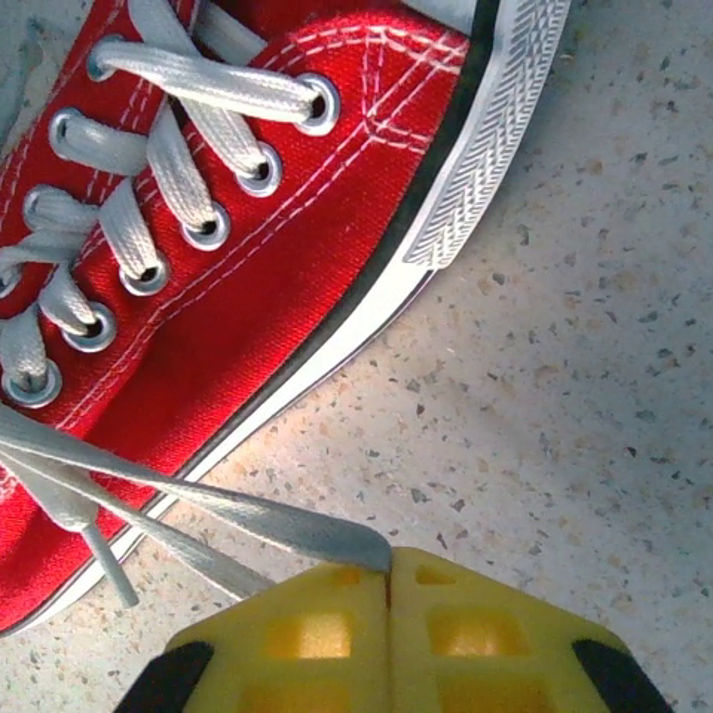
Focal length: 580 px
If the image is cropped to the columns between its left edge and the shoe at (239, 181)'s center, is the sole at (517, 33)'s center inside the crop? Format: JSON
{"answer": "no"}
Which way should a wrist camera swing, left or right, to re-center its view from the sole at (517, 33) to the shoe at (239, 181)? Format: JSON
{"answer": "left"}
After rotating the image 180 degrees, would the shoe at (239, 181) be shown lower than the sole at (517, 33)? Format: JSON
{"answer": "no"}
